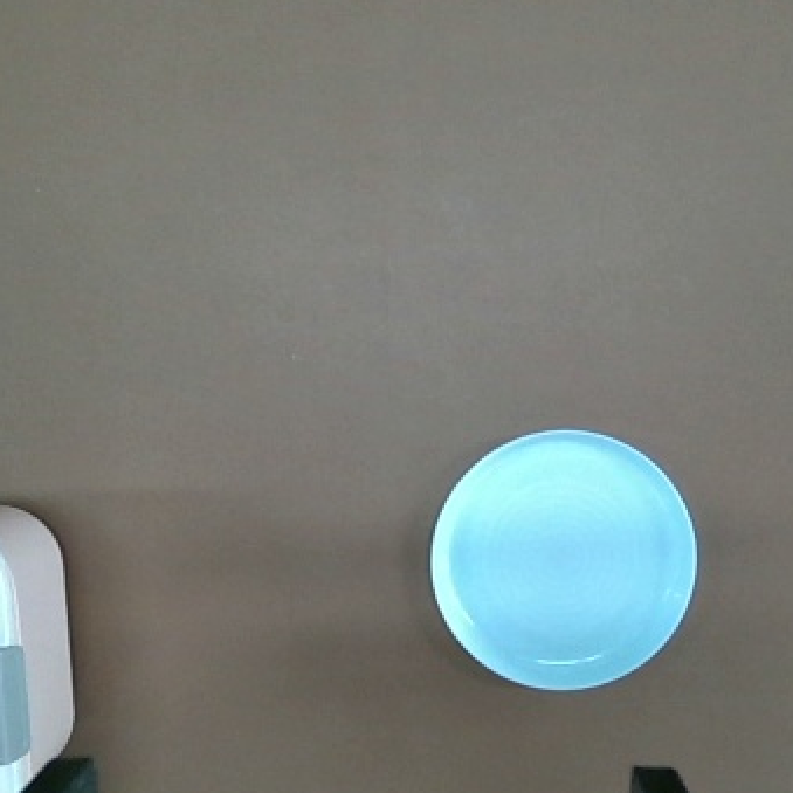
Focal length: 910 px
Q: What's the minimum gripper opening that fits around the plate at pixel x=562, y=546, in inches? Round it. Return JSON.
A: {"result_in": 7}
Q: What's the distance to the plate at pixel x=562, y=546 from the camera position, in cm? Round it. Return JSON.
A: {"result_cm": 64}
